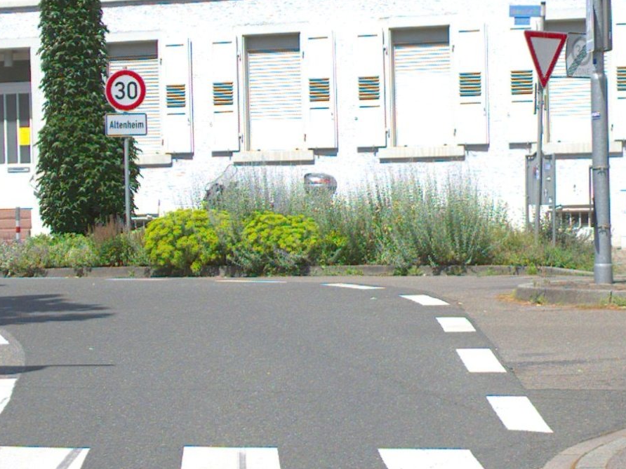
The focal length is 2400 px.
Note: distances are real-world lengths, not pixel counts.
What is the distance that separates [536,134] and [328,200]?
20.1 ft

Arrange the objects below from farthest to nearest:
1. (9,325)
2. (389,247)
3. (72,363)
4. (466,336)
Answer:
1. (389,247)
2. (9,325)
3. (466,336)
4. (72,363)

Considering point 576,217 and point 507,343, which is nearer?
point 507,343

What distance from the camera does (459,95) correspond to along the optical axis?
38217mm

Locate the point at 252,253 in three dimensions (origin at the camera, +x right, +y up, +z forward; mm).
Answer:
(-787, -251, 31660)

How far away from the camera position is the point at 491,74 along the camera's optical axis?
124 feet

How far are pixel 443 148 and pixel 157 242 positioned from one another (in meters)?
6.99

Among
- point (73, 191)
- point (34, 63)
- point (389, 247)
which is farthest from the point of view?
point (34, 63)

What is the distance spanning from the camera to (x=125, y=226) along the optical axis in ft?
109

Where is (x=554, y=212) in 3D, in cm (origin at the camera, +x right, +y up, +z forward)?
(375, 34, 3740)

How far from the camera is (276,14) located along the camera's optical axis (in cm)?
3920

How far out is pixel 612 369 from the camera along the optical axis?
1631 cm

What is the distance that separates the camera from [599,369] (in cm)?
1629

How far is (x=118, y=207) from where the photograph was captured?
3511 centimetres

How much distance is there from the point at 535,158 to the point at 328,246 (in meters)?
7.16

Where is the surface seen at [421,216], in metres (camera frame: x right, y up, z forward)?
(1.39, 0.24, 30.97)

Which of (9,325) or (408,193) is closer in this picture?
(9,325)

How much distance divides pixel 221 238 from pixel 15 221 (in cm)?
1013

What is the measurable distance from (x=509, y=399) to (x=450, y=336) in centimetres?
390

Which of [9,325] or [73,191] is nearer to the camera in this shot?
[9,325]

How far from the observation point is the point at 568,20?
37.3m

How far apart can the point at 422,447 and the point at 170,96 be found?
837 inches

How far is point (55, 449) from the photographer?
40.9 feet
